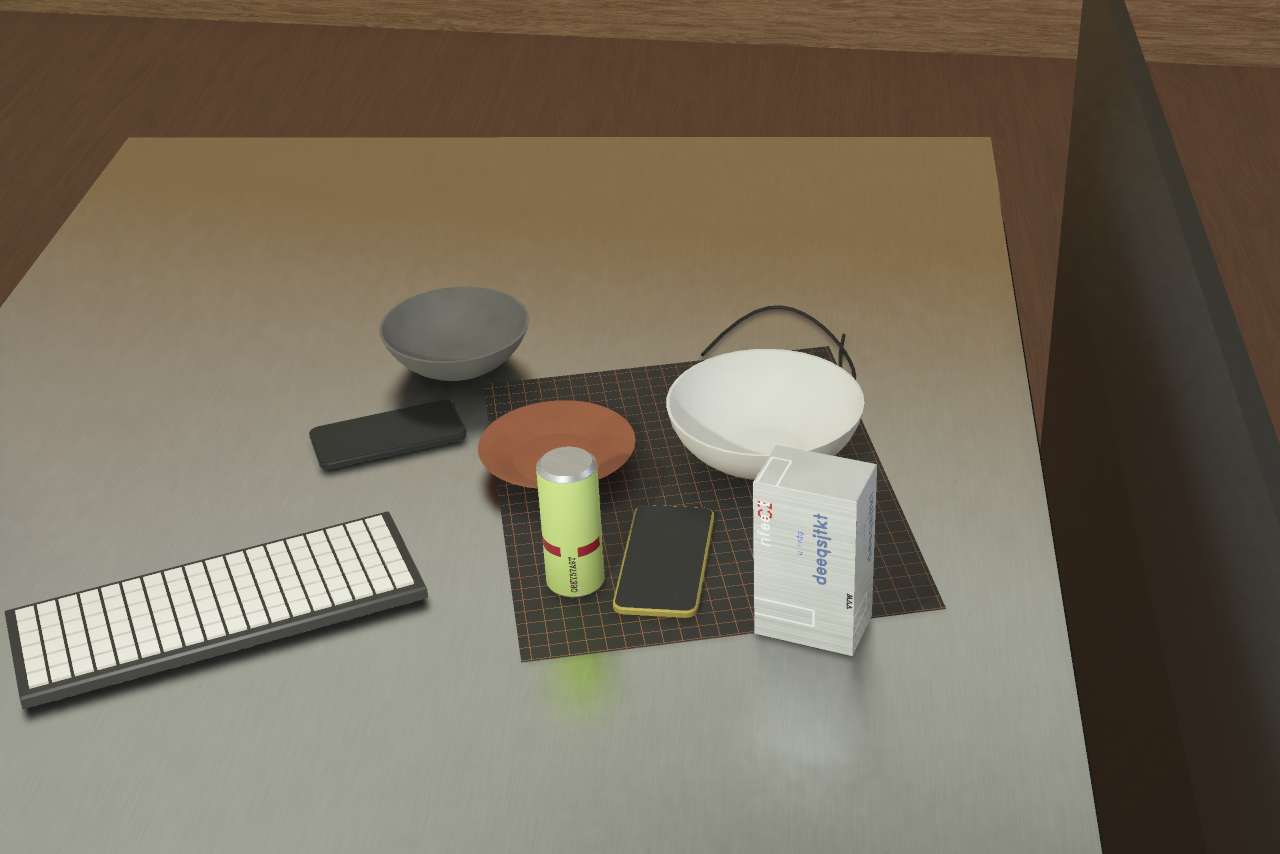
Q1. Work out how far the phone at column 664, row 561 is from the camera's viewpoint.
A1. 1.68 metres.

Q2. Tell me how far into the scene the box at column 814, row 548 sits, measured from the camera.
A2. 1.53 metres.

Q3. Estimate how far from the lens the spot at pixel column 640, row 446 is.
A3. 1.85 metres.

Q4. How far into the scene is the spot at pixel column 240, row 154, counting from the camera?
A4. 2.48 metres.

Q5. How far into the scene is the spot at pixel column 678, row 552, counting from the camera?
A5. 1.69 metres.

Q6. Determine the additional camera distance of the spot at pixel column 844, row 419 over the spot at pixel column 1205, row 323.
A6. 0.28 metres.

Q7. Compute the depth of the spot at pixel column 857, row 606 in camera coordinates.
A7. 1.56 metres.

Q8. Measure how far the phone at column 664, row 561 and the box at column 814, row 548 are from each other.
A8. 0.20 metres.

